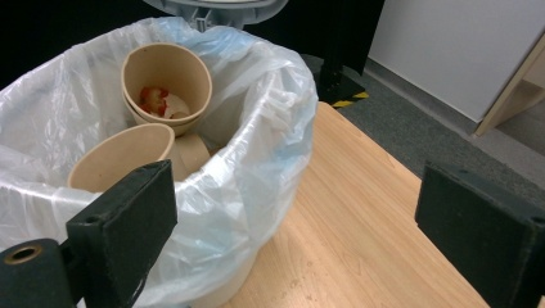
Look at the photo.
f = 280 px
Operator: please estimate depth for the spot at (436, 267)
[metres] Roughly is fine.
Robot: around 0.35 m
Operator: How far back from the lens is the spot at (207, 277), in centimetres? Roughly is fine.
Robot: around 16 cm
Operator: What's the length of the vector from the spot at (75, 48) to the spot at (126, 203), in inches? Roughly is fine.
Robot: around 10 in
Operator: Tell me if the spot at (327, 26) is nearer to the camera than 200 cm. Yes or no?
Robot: yes
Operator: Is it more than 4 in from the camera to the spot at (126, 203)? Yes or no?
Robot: no
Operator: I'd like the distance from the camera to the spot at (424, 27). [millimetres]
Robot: around 1390 mm
